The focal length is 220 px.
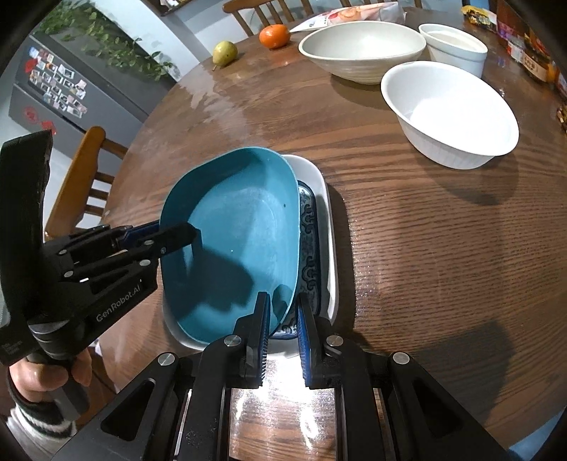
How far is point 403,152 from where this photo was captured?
0.492 ft

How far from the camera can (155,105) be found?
972mm

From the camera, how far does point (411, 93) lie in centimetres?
13.6

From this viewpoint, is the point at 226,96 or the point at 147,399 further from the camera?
the point at 226,96

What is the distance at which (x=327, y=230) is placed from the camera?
0.135 meters

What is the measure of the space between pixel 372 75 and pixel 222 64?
381mm

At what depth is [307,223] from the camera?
5.68 inches

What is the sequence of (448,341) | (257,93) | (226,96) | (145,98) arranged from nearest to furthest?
(448,341) → (257,93) → (226,96) → (145,98)

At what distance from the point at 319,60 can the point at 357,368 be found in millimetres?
233

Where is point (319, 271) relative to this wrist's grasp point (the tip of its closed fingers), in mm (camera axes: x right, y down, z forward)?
(23, -18, 6)

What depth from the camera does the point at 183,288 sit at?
166mm

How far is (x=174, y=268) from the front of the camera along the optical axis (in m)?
0.167

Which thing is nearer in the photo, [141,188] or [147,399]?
[147,399]

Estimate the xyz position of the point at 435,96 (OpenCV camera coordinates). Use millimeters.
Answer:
(144, -137, 131)

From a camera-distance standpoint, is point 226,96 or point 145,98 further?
point 145,98

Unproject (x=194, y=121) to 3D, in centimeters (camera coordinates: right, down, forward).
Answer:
(-14.7, -20.4, 30.7)

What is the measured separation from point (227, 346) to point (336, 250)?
0.335 feet

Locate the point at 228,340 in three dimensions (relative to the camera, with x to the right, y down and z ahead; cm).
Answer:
(-2.1, 3.8, 7.7)

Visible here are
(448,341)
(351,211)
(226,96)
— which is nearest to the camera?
(448,341)

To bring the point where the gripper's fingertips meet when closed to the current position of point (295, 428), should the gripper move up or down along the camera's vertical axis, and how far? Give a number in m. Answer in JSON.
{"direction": "down", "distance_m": 0.101}

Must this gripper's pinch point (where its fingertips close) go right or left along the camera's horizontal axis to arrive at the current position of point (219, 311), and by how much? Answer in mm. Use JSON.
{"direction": "left", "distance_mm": 48}

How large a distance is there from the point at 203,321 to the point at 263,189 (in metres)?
0.109

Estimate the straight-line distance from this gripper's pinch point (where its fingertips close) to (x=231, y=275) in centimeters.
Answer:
5.0

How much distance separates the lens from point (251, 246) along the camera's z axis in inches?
6.12

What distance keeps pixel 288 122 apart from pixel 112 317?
0.761 ft

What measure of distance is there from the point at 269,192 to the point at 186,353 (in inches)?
6.49

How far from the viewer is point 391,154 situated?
0.154m
